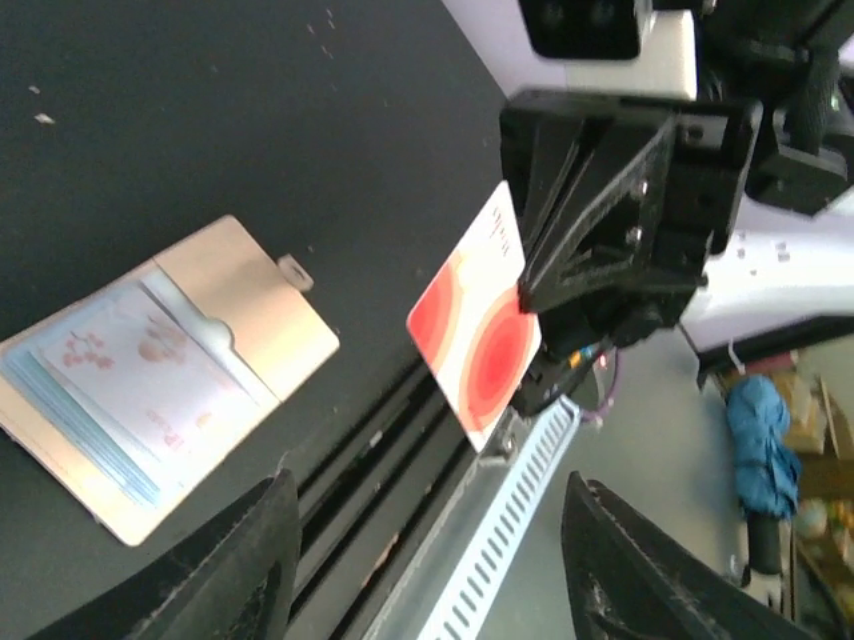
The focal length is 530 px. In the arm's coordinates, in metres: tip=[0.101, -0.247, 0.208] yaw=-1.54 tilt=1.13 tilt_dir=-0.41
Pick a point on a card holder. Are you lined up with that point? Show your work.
Card holder: at (208, 340)
Where the gripper would land if lowered straight down: (132, 565)
Gap right in the image ≈ 0.006 m
Gap up in the image ≈ 0.111 m
Image right, in the arm's axes = (cos(yaw), sin(yaw)) = (cos(-1.54), sin(-1.54)) = (0.031, -1.000)
Image up, in the arm's axes = (-sin(yaw), cos(yaw)) = (1.000, 0.031)
Move = gap right × image right + gap up × image up = 0.006 × (0.031, -1.000) + 0.111 × (1.000, 0.031) = (0.111, -0.003) m
Target = tip + move = (0.101, -0.247) + (0.111, -0.003) = (0.212, -0.250) m
Length of the move = √(0.111² + (-0.003)²) = 0.111 m
Lined up (within 0.02 m)? 0.111 ≥ 0.02, so no
